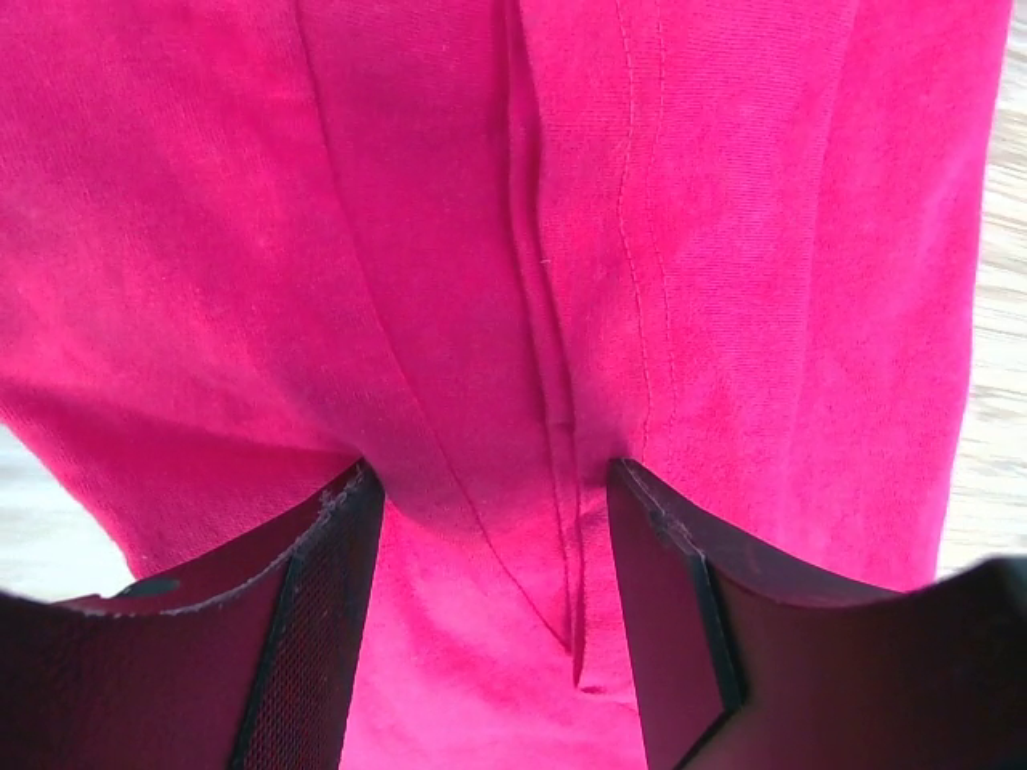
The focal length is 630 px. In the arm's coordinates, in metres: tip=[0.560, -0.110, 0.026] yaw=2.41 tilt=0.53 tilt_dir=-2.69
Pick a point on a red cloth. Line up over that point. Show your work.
Red cloth: at (498, 247)
Where the gripper would land: (500, 465)
Offset right in the image ≈ -0.001 m
Offset up in the image ≈ 0.052 m
Image right, in the arm's axes = (cos(yaw), sin(yaw)) = (cos(2.41), sin(2.41)) = (-0.744, 0.668)
Image up, in the arm's axes = (-sin(yaw), cos(yaw)) = (-0.668, -0.744)
Move = offset right · image right + offset up · image up = -0.001 · (-0.744, 0.668) + 0.052 · (-0.668, -0.744) = (-0.034, -0.039) m
New position = tip + move = (0.560, -0.110) + (-0.034, -0.039) = (0.526, -0.149) m
Length of the move = √((-0.034)² + (-0.039)²) = 0.052 m
Lined up before the move (within 0.02 m)? 0.052 ≥ 0.02, so no
